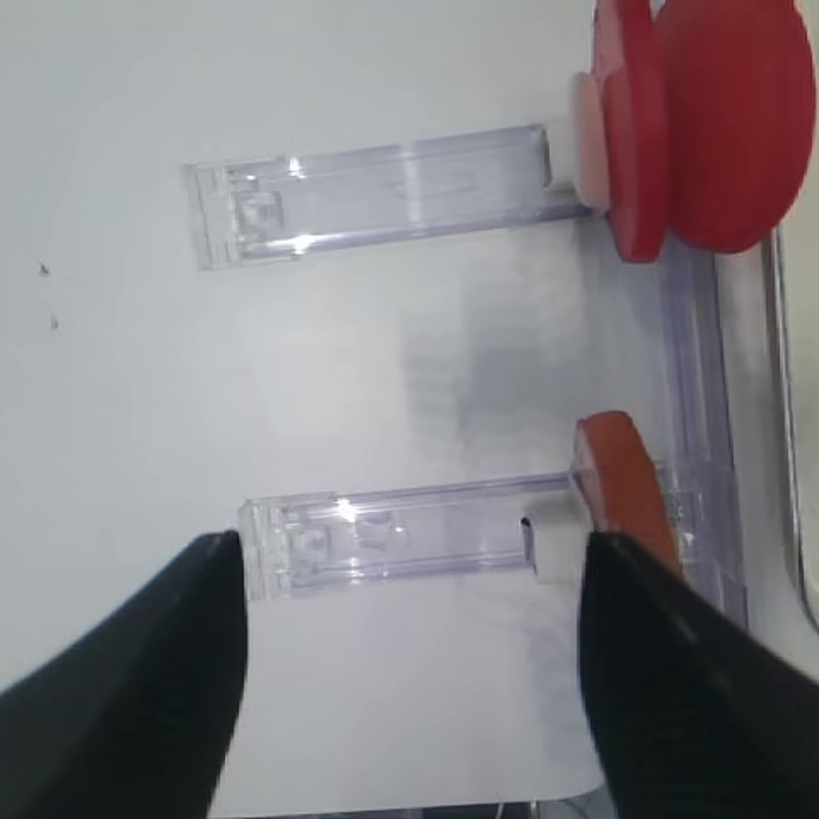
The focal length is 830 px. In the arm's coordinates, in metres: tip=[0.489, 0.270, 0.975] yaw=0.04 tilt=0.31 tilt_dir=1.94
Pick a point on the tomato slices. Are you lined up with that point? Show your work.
Tomato slices: pixel (714, 120)
Where the gripper would land: (460, 404)
Gap right in the image ≈ 0.072 m
Gap up in the image ≈ 0.086 m
Image right, in the arm's axes = (cos(yaw), sin(yaw)) = (cos(0.04), sin(0.04)) = (0.999, 0.040)
Image up, in the arm's axes = (-sin(yaw), cos(yaw)) = (-0.040, 0.999)
Move = gap right × image right + gap up × image up = 0.072 × (0.999, 0.040) + 0.086 × (-0.040, 0.999) = (0.068, 0.089) m
New position = tip + move = (0.489, 0.270) + (0.068, 0.089) = (0.557, 0.359) m
Distance to move = √(0.068² + 0.089²) = 0.112 m
Lined up (within 0.02 m)? 0.112 ≥ 0.02, so no
